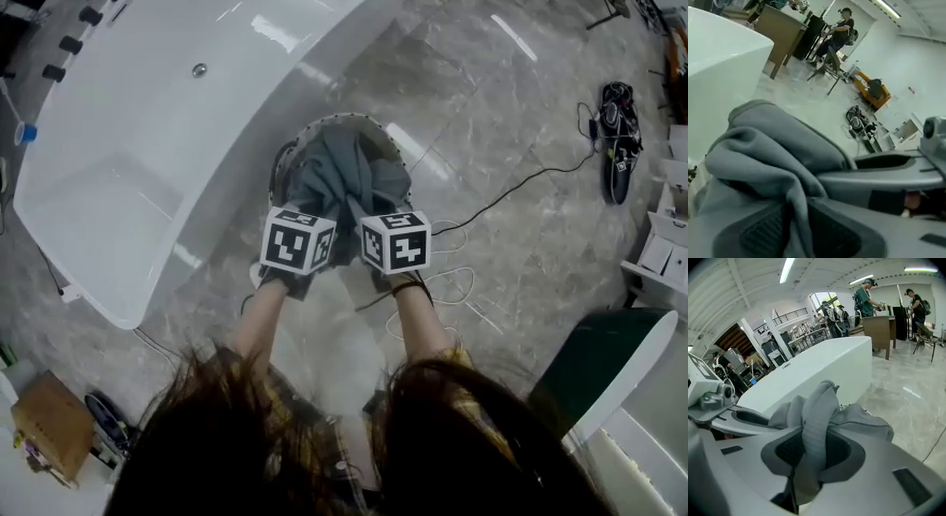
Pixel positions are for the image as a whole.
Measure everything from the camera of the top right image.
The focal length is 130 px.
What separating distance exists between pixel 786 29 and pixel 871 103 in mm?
2996

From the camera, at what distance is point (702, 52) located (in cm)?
60.9

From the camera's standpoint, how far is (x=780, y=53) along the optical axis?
1.374 metres

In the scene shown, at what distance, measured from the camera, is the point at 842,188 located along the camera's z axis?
0.096 m

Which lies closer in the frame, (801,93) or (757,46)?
(757,46)

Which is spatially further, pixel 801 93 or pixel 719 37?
pixel 801 93

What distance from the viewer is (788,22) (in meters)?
1.161

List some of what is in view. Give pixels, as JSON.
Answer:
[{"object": "cloth", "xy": [767, 154]}]

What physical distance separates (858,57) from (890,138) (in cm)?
355.6

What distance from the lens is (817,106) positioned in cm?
175.4

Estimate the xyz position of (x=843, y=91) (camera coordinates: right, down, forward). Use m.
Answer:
(0.635, -0.873, 3.100)

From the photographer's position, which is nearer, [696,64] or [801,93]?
[696,64]

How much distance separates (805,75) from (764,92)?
4.166 feet

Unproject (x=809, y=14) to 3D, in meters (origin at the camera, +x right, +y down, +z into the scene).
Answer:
(-0.044, -1.448, 1.411)

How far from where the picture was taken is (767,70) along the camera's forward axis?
1625 millimetres

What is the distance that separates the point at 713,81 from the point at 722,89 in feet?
0.274

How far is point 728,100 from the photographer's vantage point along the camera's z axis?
18.56 inches

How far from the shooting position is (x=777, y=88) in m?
1.473
